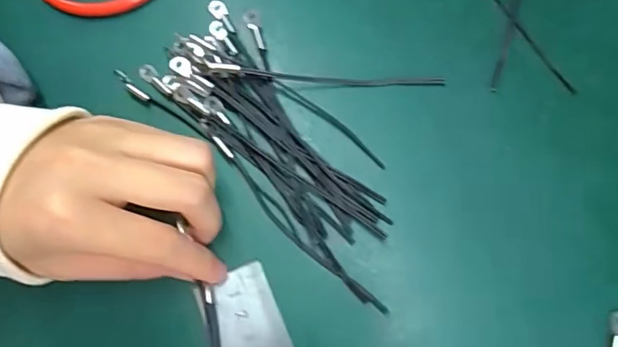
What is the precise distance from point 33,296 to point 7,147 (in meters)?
0.07

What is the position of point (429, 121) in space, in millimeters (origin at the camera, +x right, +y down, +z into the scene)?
(61, -26, 258)

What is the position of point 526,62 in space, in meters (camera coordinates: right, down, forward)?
(0.112, -0.057, 0.260)

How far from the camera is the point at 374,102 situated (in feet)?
0.86

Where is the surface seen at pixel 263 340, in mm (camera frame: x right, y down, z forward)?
(-20, 75, 240)

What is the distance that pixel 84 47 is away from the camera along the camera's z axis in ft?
0.94

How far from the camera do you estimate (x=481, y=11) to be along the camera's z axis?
0.883 ft

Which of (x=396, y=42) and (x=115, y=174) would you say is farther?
(x=396, y=42)

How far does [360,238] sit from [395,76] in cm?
8.4

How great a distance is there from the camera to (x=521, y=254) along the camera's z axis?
0.787 ft

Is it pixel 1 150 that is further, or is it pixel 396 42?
pixel 396 42

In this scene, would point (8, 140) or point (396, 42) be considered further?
point (396, 42)

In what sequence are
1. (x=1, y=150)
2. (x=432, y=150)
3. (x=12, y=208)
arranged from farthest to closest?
1. (x=432, y=150)
2. (x=1, y=150)
3. (x=12, y=208)

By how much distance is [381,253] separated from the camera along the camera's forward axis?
0.25 meters

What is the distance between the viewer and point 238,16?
27.4 cm

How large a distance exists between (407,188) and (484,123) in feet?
0.17

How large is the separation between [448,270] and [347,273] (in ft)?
0.16

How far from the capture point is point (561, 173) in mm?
246

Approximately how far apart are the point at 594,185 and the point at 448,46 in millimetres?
100

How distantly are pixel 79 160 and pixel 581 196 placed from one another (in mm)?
220

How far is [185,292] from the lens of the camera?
0.25 meters

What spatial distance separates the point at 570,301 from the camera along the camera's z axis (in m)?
0.23

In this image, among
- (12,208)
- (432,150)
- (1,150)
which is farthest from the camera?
(432,150)
